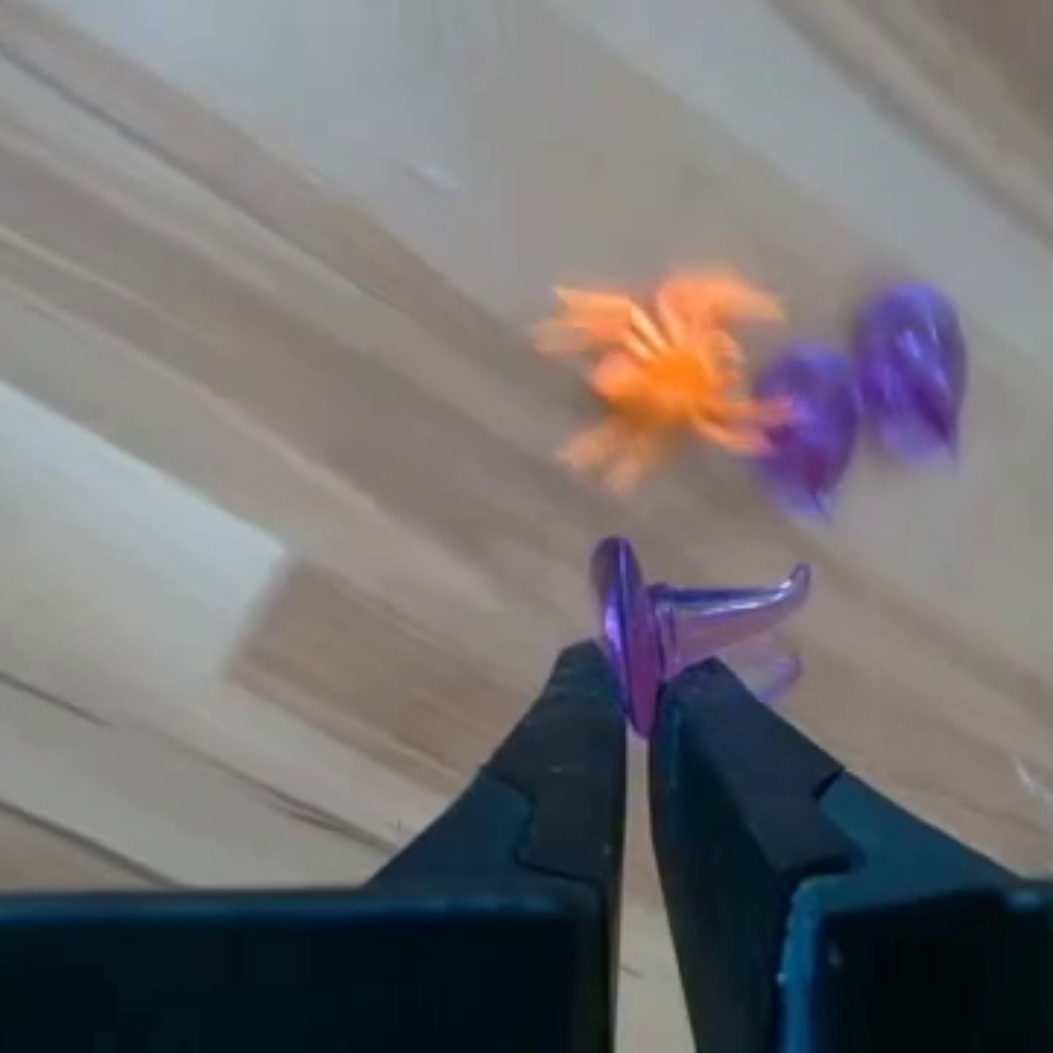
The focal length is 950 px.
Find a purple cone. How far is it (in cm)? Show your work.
Position in the image: (905, 337)
Endpoints: (901, 286), (924, 460)
Size in pixels = √((924 − 901)² + (460 − 286)²) = 176 px
Actual size ≈ 2.5 cm
Distance = focal length × actual size / size in pixels = 950 × 2.5 / 176 = 13.5 cm
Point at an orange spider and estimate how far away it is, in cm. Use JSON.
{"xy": [665, 375], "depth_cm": 13.0}
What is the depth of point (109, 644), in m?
0.168
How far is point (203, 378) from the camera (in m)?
0.141
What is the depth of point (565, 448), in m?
0.141
